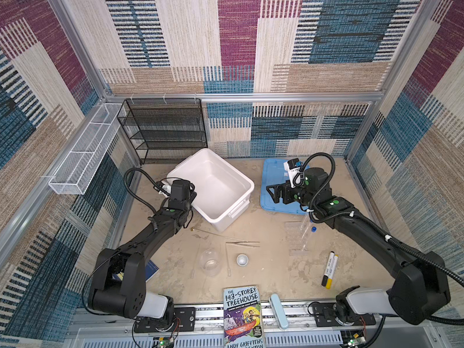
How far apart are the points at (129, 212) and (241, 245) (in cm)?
54.9
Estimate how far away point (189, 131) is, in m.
1.138
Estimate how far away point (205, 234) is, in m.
0.952
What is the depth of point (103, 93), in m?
0.922
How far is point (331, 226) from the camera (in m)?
0.600
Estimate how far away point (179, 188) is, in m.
0.678
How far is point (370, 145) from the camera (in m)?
1.094
